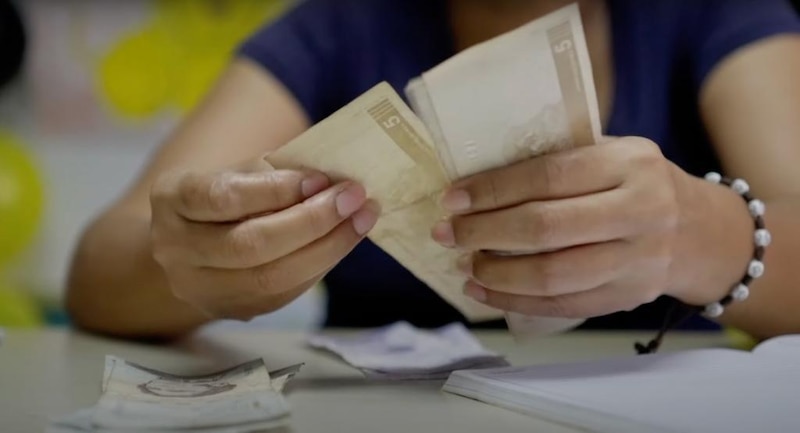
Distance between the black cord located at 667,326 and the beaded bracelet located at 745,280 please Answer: around 4.2 cm
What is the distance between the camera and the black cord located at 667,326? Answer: around 59.6 cm
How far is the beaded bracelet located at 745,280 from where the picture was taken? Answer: around 57.0 cm
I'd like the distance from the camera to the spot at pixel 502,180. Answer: around 50.2 cm
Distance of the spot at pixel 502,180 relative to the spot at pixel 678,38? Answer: around 27.0 cm
